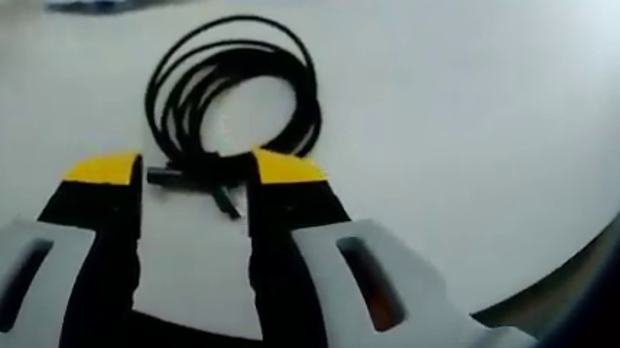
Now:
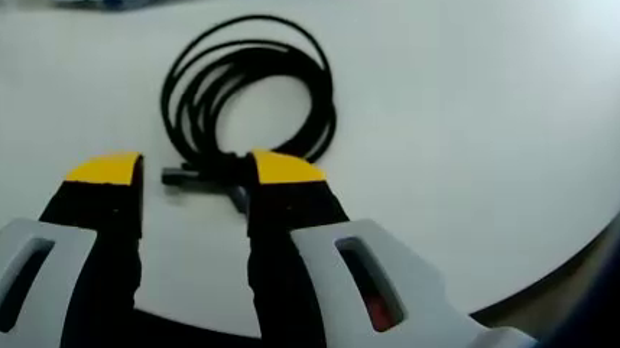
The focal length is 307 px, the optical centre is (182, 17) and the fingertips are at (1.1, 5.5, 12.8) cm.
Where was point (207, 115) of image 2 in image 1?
[192, 116]
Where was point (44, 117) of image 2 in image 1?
[37, 118]
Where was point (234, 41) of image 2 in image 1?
[220, 41]
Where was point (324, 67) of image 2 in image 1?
[308, 66]
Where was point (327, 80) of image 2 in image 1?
[311, 79]
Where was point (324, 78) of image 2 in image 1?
[309, 78]
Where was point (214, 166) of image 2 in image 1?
[197, 166]
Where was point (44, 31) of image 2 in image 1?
[37, 33]
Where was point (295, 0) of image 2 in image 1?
[282, 1]
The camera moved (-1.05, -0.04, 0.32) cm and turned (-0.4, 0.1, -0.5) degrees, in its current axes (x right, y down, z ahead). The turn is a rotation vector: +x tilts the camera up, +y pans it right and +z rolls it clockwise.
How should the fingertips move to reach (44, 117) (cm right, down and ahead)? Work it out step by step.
In image 1: (37, 118)
Lens distortion: too large to triangulate
Depth ~ 23.8 cm
Right of the camera ~ -12.1 cm
Down from the camera ~ 8.7 cm
Offset = (right, down, depth) - fingertips = (-12.1, 8.7, 23.8) - (1.1, 5.5, 12.8) = (-13.2, 3.2, 11.0) cm
If I closed now, would that point be between the fingertips? no
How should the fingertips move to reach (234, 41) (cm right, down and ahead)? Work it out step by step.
In image 1: (220, 41)
Lens distortion: small
With the camera's turn undone = (220, 41) rotated by (0.4, -0.1, 0.5) degrees = (219, 39)
Shift in x = 219 - 234 = -15 px
Pixels from centre = 219 - 182 = 37 px
Depth = (focal length * move right - pixels from centre * move ahead) / shift = (307 * (-1.05) - 37 * 0.32) / (-15) = (-322.35 - 11.84) / (-15) = -334.19 / (-15) = 22.3 cm
Right of the camera = (x - centre x) * depth / focal length = (234 - 182) * 22.3 / 307 = 3.8 cm
Down from the camera = (y - centre y) * depth / focal length = (41 - 17) * 22.3 / 307 = 1.7 cm
Offset = (right, down, depth) - fingertips = (3.8, 1.7, 22.3) - (1.1, 5.5, 12.8) = (2.7, -3.8, 9.5) cm
If I closed now, would that point be between the fingertips? no
